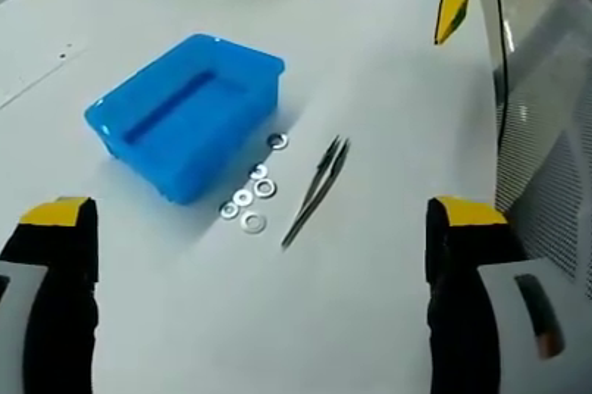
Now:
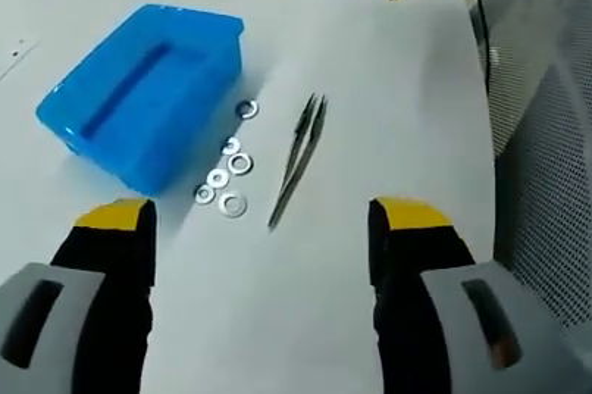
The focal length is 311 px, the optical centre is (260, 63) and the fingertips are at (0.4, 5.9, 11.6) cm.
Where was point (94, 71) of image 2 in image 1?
[143, 87]
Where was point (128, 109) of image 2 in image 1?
[170, 125]
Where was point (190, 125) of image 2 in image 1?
[225, 149]
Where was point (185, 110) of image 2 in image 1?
[223, 136]
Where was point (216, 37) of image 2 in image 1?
[258, 73]
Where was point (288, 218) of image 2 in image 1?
[301, 240]
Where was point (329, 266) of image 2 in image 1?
[335, 286]
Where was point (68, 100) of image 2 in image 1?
[115, 109]
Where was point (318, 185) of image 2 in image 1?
[333, 214]
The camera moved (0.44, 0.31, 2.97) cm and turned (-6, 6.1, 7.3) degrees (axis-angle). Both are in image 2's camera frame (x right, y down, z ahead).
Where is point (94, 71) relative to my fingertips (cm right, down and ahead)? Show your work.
Match in image 1: (143, 87)
Lens distortion: too large to triangulate
Depth ≈ 25.8 cm
Right of the camera ≈ -15.3 cm
Down from the camera ≈ 0.7 cm
From the fingertips = (right, down, depth) − fingertips = (-15.3, 0.7, 25.8) − (0.4, 5.9, 11.6) = (-15.7, -5.2, 14.2) cm
Between the fingers? no
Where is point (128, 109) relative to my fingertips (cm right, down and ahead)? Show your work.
Match in image 1: (170, 125)
Lens distortion: too large to triangulate
Depth ≈ 26.8 cm
Right of the camera ≈ -12.3 cm
Down from the camera ≈ 4.3 cm
From the fingertips = (right, down, depth) − fingertips = (-12.3, 4.3, 26.8) − (0.4, 5.9, 11.6) = (-12.7, -1.6, 15.2) cm
Between the fingers? no
